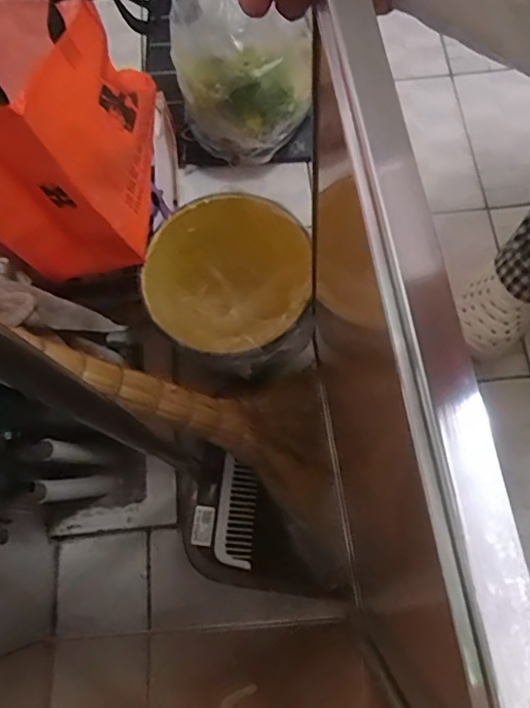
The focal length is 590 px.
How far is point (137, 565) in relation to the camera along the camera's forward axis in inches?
34.26

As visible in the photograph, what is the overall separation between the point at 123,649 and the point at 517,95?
1.160 m

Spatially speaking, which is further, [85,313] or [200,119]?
[200,119]

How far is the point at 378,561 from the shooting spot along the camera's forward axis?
790 millimetres

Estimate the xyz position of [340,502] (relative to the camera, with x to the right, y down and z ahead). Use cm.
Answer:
(9.9, 19.0, 78.8)

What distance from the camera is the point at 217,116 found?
0.908 m

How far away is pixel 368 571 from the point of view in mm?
785

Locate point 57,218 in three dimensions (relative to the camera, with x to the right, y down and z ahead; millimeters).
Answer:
(-239, -158, 668)

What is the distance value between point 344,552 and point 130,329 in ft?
1.440

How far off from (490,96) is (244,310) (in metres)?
0.706

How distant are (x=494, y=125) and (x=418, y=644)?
0.901 metres

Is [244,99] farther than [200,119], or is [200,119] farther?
[200,119]

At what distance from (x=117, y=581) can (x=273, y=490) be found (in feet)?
0.918

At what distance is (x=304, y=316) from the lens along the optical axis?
27.69 inches

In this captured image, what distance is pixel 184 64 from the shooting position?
2.990 ft

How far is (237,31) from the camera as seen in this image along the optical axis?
80.1 centimetres

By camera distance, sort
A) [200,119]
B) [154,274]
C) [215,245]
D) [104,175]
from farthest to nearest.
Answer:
1. [200,119]
2. [215,245]
3. [154,274]
4. [104,175]

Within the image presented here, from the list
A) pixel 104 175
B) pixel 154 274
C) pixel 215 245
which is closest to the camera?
pixel 104 175

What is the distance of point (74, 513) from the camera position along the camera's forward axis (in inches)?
34.73

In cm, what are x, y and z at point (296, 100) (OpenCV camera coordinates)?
(5.1, -41.7, 92.2)

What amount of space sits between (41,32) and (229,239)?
1.191 ft

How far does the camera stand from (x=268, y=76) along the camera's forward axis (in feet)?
2.828

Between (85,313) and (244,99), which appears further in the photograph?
(244,99)
